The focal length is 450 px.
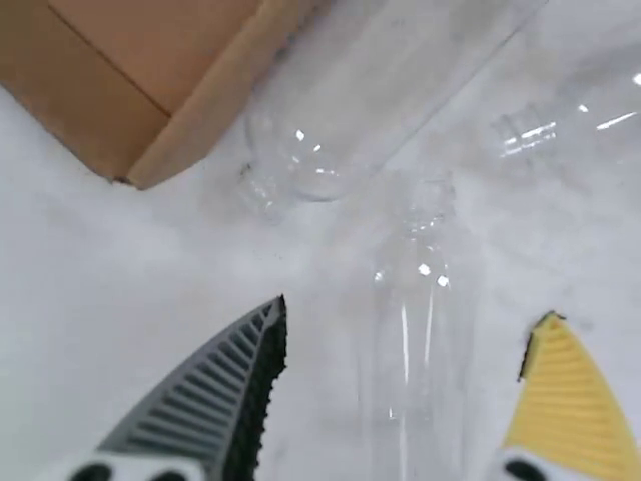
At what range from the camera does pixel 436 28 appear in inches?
5.71

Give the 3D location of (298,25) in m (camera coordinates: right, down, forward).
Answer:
(-0.007, -0.070, 0.146)

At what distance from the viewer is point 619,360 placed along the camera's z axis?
174mm

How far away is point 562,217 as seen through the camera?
15.9cm

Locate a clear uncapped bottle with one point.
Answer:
[411,302]

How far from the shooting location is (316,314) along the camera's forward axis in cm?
18.3

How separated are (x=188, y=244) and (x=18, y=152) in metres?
0.076

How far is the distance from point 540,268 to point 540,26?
0.267 ft

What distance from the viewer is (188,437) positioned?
82mm

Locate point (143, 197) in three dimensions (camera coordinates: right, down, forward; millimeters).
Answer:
(-69, -17, 176)

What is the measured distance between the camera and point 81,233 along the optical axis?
186 millimetres

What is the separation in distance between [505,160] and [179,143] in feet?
0.349

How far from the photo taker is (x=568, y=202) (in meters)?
0.158

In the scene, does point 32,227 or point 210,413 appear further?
point 32,227

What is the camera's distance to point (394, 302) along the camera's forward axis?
0.582 ft

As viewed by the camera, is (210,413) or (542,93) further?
(542,93)

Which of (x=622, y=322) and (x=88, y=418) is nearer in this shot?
(x=622, y=322)

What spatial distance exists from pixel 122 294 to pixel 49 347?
50 millimetres
